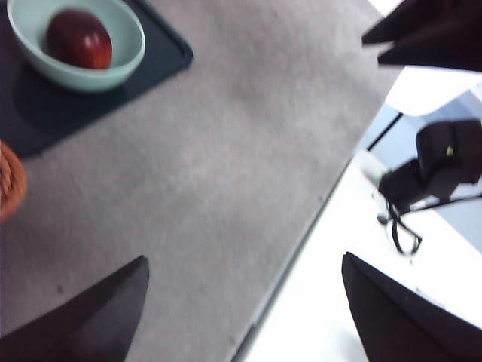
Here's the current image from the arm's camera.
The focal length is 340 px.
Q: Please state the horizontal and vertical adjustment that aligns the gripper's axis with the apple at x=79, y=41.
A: 6.3 inches to the left, then 3.2 inches up
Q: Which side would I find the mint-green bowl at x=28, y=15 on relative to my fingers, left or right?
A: left
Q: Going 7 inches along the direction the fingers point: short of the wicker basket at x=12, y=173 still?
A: no
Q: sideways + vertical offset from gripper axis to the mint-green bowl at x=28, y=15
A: 8.6 inches to the left, then 4.2 inches up
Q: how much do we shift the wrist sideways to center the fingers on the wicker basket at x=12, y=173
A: 6.6 inches to the left
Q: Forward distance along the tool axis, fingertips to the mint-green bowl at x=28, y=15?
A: approx. 10.7 inches
